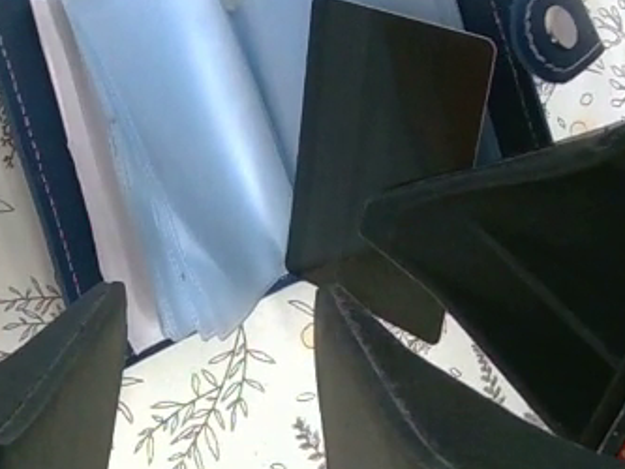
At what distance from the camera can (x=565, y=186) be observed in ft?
0.56

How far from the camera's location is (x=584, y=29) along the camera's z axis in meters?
0.20

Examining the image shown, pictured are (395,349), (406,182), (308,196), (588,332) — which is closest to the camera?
(395,349)

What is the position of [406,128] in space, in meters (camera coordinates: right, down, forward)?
(0.023, -0.027, 0.206)

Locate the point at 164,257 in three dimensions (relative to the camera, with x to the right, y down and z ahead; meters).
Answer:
(-0.041, 0.006, 0.219)

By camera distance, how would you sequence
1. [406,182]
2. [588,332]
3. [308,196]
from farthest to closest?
[308,196] > [406,182] > [588,332]

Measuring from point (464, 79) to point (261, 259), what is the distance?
0.08 meters

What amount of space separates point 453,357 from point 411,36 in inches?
5.02

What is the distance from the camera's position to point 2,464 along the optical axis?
6.9 cm

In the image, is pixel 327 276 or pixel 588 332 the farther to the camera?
pixel 327 276

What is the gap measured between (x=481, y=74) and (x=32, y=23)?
0.11 meters

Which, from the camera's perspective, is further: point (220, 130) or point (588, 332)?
point (220, 130)

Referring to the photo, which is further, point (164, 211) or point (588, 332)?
point (164, 211)

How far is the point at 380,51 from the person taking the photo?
0.672ft

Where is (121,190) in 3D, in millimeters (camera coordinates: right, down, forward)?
(-52, -12, 215)

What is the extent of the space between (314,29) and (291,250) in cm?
6.7

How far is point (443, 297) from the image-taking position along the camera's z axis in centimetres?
20.3

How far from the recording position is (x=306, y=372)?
25.6 centimetres

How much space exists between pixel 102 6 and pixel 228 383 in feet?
0.38

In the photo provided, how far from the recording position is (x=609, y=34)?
32.4cm

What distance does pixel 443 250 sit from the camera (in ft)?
0.66

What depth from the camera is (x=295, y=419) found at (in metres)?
0.25

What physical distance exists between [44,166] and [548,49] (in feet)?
0.43
